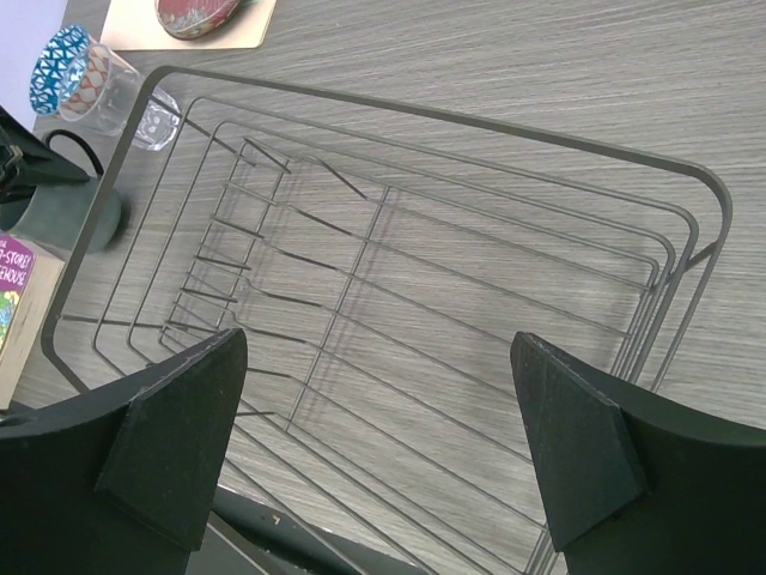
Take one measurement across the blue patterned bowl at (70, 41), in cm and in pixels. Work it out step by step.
True size ≈ 11.5 cm
Opposite edges: (35, 111), (76, 25)
Size in pixels = √((76 - 35)² + (111 - 25)²) = 95 px
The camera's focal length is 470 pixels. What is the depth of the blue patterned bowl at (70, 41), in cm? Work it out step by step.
Distance = focal length · true size / size in pixels = 470 · 11.5 / 95 = 56.9 cm
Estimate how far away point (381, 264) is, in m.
0.371
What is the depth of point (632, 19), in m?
0.318
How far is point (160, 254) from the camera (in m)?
0.466
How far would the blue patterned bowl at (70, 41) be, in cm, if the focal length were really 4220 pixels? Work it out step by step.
Distance = focal length · true size / size in pixels = 4220 · 11.5 / 95 = 510.8 cm
